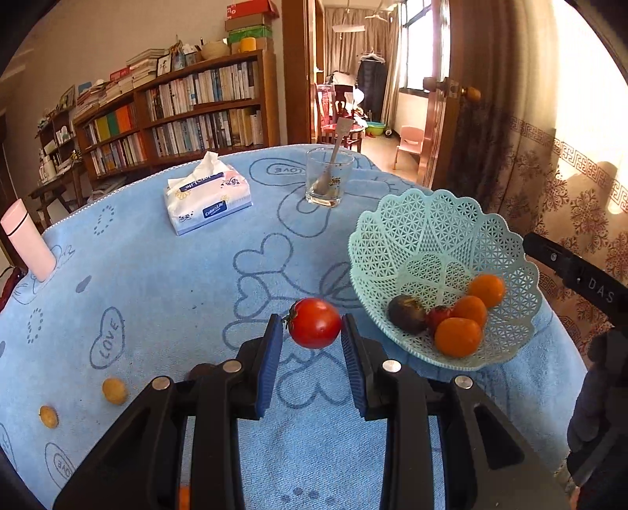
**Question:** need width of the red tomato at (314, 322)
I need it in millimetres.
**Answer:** About 27 millimetres across.

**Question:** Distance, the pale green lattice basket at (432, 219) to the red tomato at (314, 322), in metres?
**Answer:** It comes to 0.235 metres.

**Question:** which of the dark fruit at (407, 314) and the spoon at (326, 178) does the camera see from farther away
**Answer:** Farther: the spoon

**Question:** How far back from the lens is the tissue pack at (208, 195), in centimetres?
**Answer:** Looks like 31.1 centimetres.

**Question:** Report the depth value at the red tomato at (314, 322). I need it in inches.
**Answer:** Roughly 4.3 inches.

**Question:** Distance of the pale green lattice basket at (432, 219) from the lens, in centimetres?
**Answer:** Maybe 27.3 centimetres.

